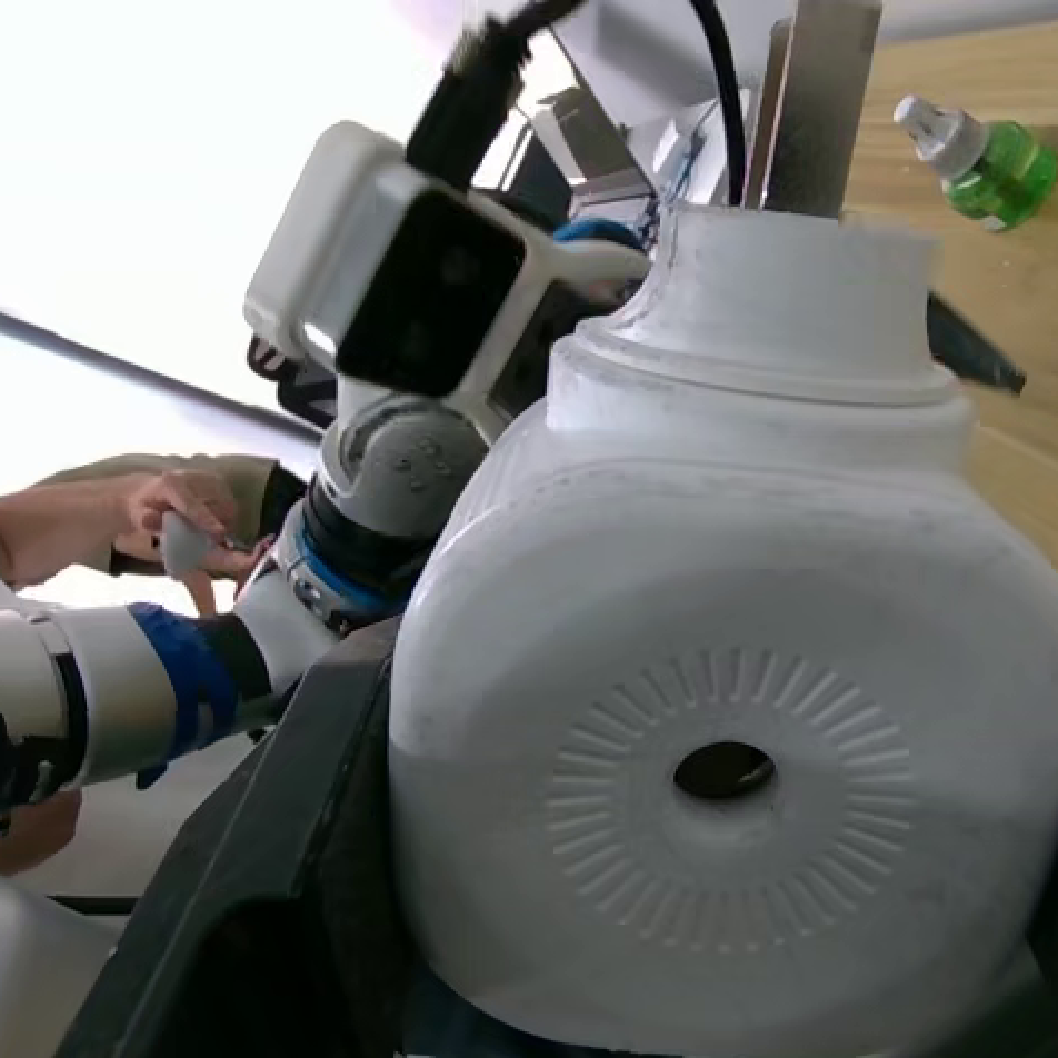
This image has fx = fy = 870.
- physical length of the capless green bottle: 80 mm
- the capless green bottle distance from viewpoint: 400 mm
